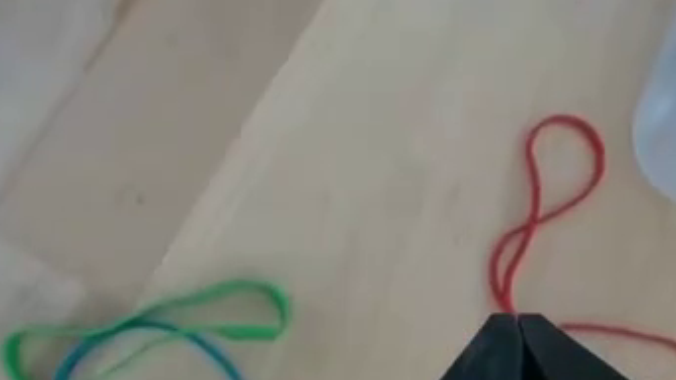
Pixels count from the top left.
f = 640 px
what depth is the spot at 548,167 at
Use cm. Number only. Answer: 21.4
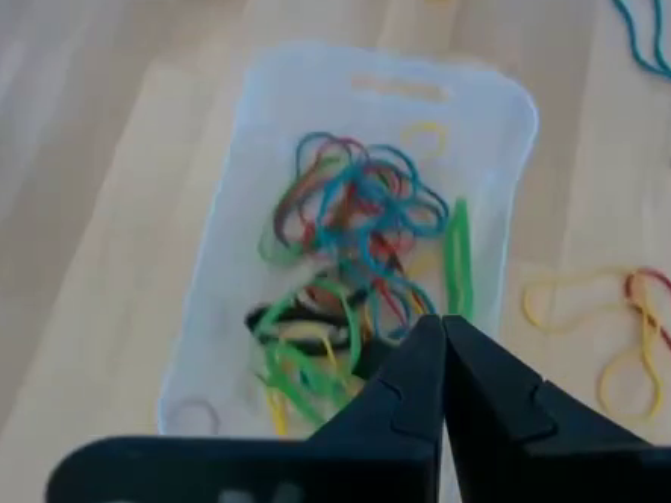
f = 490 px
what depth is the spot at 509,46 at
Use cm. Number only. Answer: 32.3
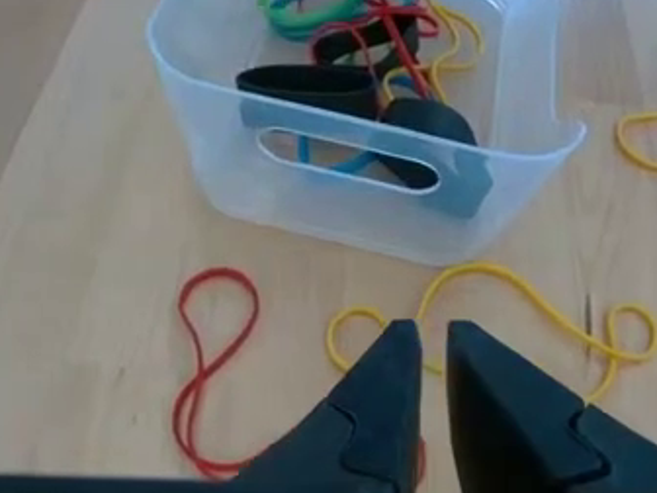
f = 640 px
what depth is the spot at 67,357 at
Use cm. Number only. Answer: 22.3
